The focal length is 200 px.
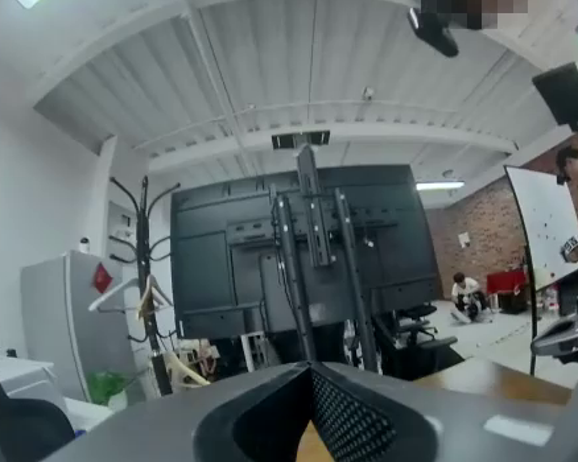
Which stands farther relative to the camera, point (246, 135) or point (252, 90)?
point (246, 135)

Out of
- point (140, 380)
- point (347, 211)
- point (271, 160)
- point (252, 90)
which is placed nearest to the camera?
point (347, 211)

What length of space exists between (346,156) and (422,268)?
2281 mm

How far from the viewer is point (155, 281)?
0.731 metres

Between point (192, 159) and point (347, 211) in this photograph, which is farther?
point (192, 159)

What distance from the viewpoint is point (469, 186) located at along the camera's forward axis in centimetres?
295.8

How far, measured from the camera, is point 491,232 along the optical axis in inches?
99.48

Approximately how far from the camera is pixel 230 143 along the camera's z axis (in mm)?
2115

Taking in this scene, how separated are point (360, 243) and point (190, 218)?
29.01 inches

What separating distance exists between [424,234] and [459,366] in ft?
1.866

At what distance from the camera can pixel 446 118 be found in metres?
1.899

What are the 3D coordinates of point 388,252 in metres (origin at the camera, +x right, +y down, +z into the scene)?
(0.407, 0.080, 0.754)

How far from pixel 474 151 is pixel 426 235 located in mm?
2896

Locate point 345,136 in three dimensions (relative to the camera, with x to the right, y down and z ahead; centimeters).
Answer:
(58.0, -103.9, 207.7)

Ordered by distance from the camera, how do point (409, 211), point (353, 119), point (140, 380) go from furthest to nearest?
point (353, 119) → point (140, 380) → point (409, 211)

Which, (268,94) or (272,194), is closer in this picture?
(272,194)

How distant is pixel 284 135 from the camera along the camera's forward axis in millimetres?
842

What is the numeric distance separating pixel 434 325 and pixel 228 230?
330.3 centimetres

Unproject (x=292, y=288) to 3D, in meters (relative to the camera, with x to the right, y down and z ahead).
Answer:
(0.009, 0.184, 0.624)

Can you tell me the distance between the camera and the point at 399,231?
780 millimetres

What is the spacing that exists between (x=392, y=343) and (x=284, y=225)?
1069 millimetres

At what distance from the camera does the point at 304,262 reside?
738mm

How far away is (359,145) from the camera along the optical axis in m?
2.456
